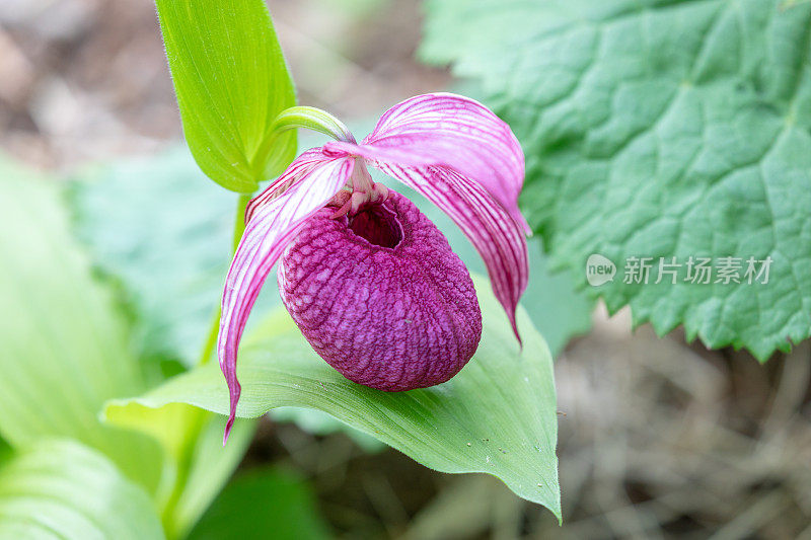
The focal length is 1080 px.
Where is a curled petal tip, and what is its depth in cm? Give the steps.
Pixel: (270, 247)
Endpoints: (223, 442), (316, 150)
Size in the image = sqrt((316 - 223)^2 + (442 - 150)^2) = 306 px
Real size: about 5.7 cm
Distance from the camera = focal length * real size / size in the image = 1080 * 5.7 / 306 = 20.1 cm
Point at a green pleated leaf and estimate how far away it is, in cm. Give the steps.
Pixel: (415, 418)
Endpoints: (111, 403), (555, 418)
Size in the image = sqrt((555 - 111)^2 + (418 - 403)^2) = 444 px
Real size: about 8.9 cm
Distance from the camera = focal length * real size / size in the image = 1080 * 8.9 / 444 = 21.6 cm
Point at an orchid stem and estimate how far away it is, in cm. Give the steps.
Pixel: (199, 413)
Endpoints: (168, 535), (244, 195)
Size in the image = sqrt((244 - 168)^2 + (535 - 195)^2) = 348 px
Real size: about 9.1 cm
Distance from the camera = focal length * real size / size in the image = 1080 * 9.1 / 348 = 28.2 cm
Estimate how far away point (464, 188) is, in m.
0.216
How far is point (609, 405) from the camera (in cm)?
37.9
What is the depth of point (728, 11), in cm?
29.1
